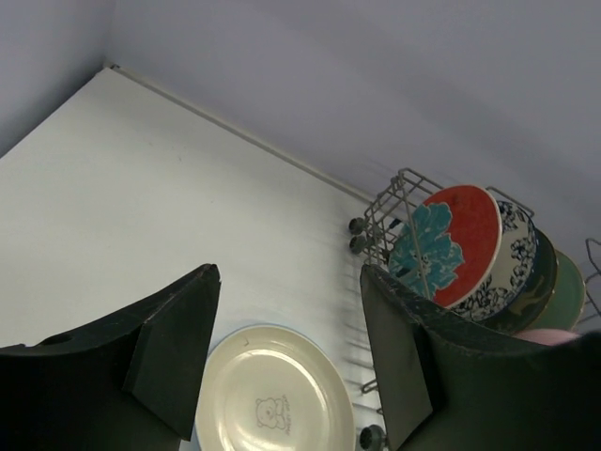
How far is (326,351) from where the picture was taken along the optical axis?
51.0 centimetres

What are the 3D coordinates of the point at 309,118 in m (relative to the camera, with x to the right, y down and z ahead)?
(0.012, -0.223, 0.730)

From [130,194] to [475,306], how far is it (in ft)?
1.718

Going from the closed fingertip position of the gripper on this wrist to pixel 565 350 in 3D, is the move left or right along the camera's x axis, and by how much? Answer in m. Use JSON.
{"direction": "right", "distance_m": 0.034}

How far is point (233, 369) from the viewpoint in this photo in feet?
1.387

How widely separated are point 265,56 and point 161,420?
2.176ft

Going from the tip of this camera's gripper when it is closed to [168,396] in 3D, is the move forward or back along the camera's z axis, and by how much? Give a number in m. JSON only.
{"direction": "back", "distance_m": 0.053}

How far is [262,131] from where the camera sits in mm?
754

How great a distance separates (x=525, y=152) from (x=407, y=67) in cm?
32.0

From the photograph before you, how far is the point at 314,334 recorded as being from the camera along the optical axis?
515mm

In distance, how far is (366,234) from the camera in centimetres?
67.7

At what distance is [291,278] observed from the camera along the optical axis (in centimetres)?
55.7

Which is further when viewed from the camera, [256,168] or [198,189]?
[256,168]

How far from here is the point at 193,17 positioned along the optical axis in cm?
61.0

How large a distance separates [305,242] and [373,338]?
1.623 feet

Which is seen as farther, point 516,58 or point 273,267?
point 516,58

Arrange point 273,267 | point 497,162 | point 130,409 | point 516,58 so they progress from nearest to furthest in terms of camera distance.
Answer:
point 130,409, point 273,267, point 516,58, point 497,162

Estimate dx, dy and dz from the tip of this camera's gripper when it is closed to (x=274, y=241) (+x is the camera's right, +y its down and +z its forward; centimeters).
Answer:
(-4.0, 0.1, 43.5)

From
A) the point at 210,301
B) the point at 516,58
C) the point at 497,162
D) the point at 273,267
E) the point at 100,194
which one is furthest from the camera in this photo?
the point at 497,162

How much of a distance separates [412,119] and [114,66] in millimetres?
569

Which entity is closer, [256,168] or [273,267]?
[273,267]

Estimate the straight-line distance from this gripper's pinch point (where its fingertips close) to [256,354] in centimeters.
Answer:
33.5

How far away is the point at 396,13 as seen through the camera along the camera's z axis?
0.587 m

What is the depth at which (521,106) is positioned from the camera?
68.3cm

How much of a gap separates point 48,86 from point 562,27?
0.799 metres

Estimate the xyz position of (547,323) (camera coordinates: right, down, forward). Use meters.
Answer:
(0.382, 0.145, 0.568)

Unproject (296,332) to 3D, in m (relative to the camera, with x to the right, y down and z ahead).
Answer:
(-0.009, 0.129, 0.469)
